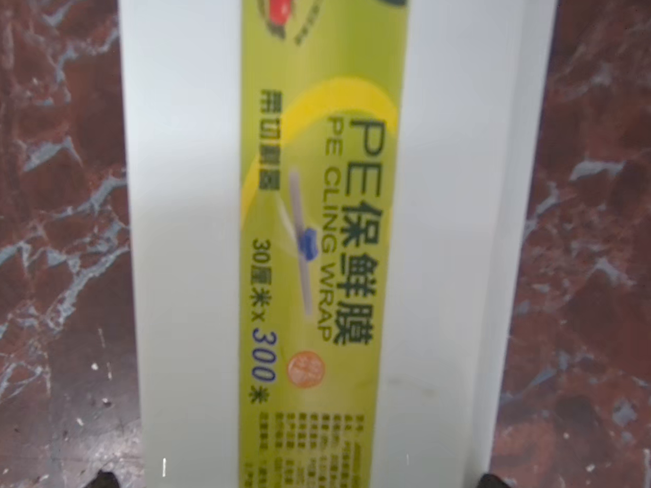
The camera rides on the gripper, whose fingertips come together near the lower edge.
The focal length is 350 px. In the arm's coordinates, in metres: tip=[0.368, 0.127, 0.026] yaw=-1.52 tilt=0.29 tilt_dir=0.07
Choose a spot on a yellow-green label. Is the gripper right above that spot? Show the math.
Yellow-green label: pixel (324, 22)
Spot straight below the gripper: (297, 487)
Error right in the image ≈ 0.005 m
Error up in the image ≈ 0.101 m
Image right, in the arm's axes = (cos(yaw), sin(yaw)) = (cos(-1.52), sin(-1.52)) = (0.051, -0.999)
Image up, in the arm's axes = (-sin(yaw), cos(yaw)) = (0.999, 0.051)
Move = error right · image right + error up · image up = 0.005 · (0.051, -0.999) + 0.101 · (0.999, 0.051) = (0.101, 0.000) m
New position = tip + move = (0.368, 0.127) + (0.101, 0.000) = (0.469, 0.127) m
Length of the move = √(0.101² + 0.000²) = 0.101 m
Lined up (within 0.02 m)? 0.101 ≥ 0.02, so no
